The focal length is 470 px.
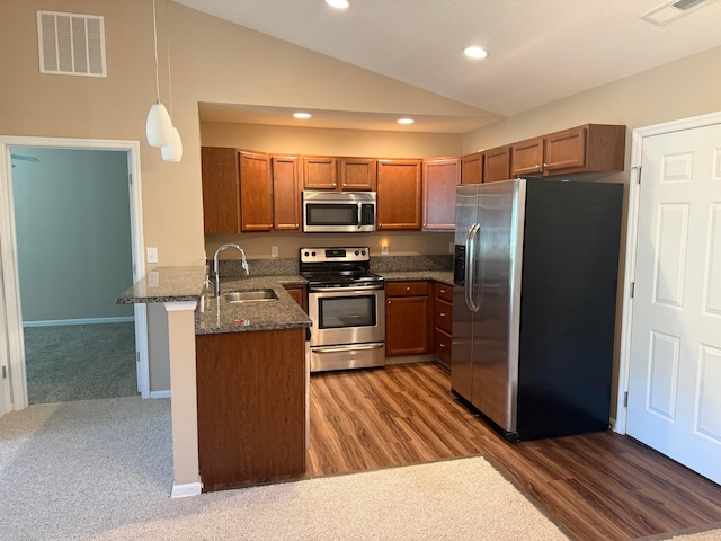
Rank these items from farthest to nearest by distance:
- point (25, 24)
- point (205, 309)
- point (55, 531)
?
1. point (25, 24)
2. point (205, 309)
3. point (55, 531)

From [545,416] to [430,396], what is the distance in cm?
105

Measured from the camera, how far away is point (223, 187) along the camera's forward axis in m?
4.34

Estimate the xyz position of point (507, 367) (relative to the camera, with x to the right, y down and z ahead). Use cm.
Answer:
(100, 66, 319)

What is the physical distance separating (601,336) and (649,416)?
0.58 m

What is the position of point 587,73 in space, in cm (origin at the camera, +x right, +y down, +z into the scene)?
(158, -137, 326)

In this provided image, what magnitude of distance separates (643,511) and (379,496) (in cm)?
138

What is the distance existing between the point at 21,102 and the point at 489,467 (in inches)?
165

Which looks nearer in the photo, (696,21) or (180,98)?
(696,21)

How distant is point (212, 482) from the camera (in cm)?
260

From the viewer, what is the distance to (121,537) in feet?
7.25

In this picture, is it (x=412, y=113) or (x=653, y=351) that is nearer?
(x=653, y=351)

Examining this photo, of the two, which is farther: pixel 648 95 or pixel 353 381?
pixel 353 381

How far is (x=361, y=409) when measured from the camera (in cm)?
375

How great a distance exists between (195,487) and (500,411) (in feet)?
6.63

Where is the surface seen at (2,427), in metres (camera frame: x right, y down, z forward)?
(-2.60, 1.14, 3.41)

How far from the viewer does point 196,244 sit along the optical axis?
12.9 feet

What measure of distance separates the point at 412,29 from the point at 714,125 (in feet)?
6.32

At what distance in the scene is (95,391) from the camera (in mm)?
4125

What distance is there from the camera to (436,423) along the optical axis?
350 cm

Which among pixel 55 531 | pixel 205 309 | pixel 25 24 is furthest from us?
pixel 25 24

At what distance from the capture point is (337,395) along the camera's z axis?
4066mm

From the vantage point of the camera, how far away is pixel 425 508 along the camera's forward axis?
244 cm
